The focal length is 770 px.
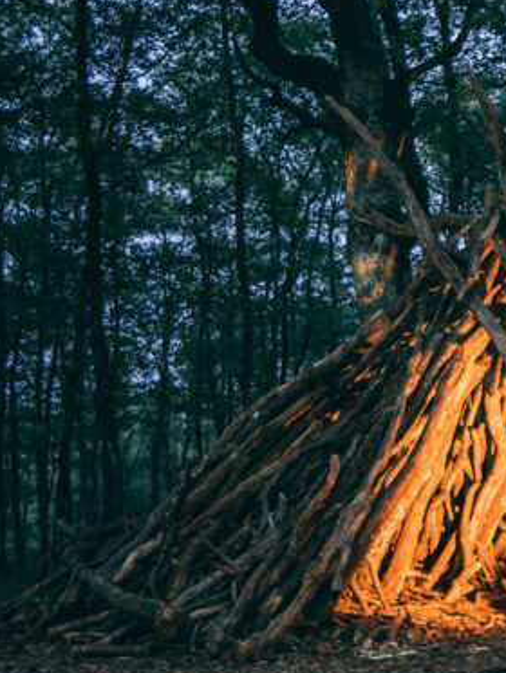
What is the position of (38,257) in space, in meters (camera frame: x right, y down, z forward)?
(-5.38, -2.02, 19.29)

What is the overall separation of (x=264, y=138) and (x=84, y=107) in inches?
373

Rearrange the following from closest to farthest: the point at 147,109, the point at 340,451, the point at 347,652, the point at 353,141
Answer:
the point at 347,652 < the point at 340,451 < the point at 353,141 < the point at 147,109

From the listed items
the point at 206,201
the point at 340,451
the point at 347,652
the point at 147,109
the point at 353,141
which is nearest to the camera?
the point at 347,652

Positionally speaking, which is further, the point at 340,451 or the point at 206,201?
the point at 206,201

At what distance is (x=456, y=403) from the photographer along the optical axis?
6.43m

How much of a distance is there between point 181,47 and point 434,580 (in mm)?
13360

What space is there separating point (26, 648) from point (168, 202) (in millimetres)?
17040

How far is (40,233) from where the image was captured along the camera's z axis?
1918 cm

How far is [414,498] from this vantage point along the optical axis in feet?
21.1

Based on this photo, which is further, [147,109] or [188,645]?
[147,109]

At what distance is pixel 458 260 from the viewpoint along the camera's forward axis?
688 cm

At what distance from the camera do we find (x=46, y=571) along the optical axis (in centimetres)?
735

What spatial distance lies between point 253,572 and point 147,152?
12511 mm

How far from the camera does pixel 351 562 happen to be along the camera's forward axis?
5.66 m

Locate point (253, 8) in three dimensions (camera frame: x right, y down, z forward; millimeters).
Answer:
(10, -3872, 8736)

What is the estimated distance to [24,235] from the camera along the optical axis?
18981 millimetres

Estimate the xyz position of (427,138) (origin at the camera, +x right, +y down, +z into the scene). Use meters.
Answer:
(2.93, -3.35, 12.71)

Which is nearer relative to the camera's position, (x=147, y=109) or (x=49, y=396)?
(x=147, y=109)

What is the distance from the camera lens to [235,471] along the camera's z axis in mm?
6479

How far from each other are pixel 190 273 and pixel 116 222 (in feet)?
14.6

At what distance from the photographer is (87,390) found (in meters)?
24.2

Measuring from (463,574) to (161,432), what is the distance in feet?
67.3
